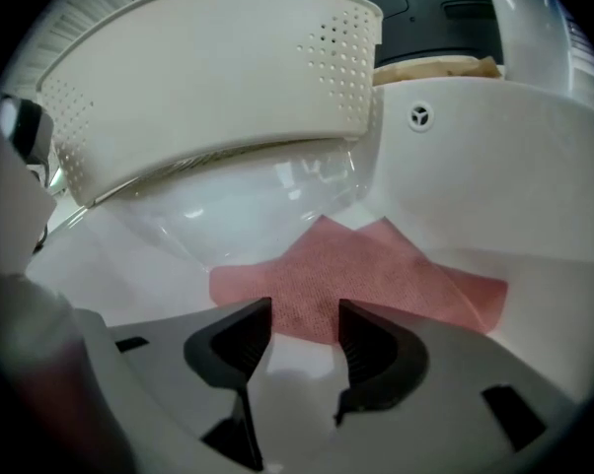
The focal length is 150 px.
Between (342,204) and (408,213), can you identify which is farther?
(342,204)

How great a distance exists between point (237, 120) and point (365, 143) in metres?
0.130

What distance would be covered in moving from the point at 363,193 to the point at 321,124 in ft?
0.337

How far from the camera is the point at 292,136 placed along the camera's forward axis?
0.348 feet

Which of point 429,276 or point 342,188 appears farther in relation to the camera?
point 342,188

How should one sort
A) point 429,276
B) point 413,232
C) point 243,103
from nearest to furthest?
point 243,103
point 429,276
point 413,232

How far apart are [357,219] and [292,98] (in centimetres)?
14.0

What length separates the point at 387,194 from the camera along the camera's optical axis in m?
0.147

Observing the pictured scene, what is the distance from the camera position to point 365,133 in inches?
4.98

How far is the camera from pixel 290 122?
0.321 ft

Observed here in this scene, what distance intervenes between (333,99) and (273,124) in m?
0.056

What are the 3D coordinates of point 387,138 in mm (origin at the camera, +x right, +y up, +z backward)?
(92, 101, -119)

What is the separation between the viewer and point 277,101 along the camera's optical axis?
0.085m

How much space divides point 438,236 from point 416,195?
0.043m

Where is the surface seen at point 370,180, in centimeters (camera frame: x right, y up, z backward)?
(9.0, 6.8, -16.2)

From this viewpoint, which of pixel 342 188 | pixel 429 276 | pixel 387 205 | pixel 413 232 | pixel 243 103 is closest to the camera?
pixel 243 103

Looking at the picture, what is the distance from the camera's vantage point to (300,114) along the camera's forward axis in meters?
0.096

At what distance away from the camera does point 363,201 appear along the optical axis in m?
0.177

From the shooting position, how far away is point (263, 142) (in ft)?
0.343

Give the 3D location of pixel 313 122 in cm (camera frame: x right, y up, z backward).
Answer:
(1.2, 9.4, -10.2)

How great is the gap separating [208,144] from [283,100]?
64 mm

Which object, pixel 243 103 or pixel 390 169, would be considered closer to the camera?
pixel 243 103

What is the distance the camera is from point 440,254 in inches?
4.08
